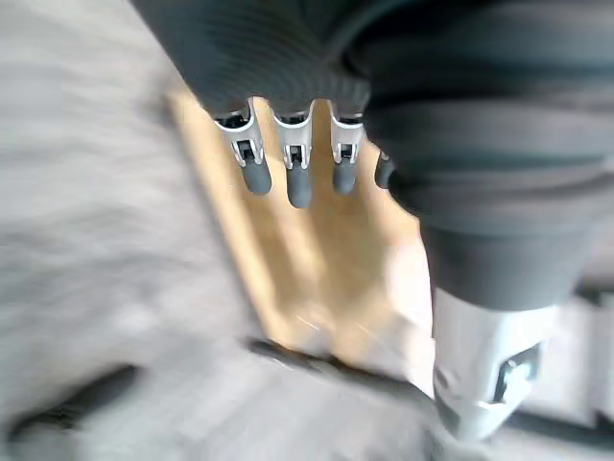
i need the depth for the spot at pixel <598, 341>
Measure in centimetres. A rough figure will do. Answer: I'd estimate 32 cm.
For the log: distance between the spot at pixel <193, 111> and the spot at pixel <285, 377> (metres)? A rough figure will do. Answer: Looks like 0.61 m.
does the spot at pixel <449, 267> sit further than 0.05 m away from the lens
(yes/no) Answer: Yes.
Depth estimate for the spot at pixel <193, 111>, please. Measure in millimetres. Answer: That's 520 mm.
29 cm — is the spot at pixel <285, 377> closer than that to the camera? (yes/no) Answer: No.
